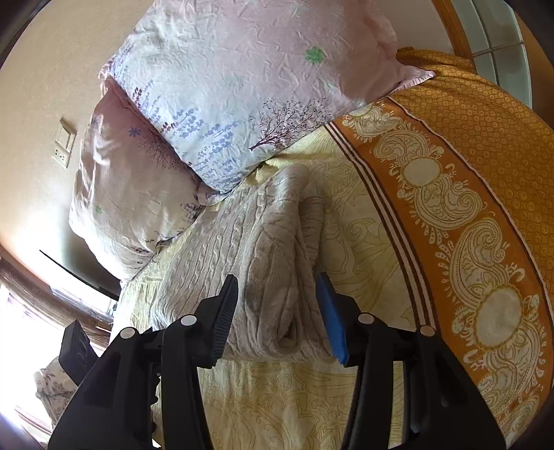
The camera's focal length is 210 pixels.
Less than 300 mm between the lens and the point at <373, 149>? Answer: yes
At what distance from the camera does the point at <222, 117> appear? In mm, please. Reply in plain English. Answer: Roughly 275 mm.
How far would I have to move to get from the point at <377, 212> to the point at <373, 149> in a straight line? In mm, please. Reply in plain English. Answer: They're about 89 mm apart.
